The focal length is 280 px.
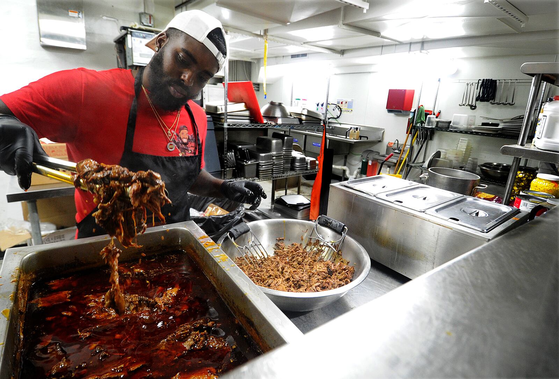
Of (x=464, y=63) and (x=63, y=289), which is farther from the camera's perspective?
(x=464, y=63)

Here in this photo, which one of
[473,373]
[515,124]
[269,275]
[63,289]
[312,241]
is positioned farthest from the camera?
[515,124]

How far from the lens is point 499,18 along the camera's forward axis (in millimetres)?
2834

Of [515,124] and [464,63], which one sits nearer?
[515,124]

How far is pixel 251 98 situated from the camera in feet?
10.5

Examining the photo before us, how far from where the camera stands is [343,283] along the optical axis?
1467mm

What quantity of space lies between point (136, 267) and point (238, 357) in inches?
26.4

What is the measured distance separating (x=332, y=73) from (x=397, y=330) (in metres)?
7.09

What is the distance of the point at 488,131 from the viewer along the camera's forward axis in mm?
3930

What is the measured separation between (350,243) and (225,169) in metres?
1.88

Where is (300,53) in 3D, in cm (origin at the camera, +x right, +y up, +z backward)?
(47, 297, -620)

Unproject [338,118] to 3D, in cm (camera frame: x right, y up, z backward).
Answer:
(141, 170, -677)

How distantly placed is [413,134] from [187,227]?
16.4 feet

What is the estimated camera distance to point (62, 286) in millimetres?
1117

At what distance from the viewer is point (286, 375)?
8.3 inches

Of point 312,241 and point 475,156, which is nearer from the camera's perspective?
point 312,241

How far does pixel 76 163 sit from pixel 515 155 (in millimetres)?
2208

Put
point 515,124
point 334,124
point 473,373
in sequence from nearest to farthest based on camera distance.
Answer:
point 473,373, point 515,124, point 334,124

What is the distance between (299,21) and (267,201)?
2532mm

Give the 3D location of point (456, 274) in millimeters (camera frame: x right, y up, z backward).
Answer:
(209, -101, -334)

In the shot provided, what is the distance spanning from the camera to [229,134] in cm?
371

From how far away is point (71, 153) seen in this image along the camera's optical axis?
1.84 m

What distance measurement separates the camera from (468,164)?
4.65 m
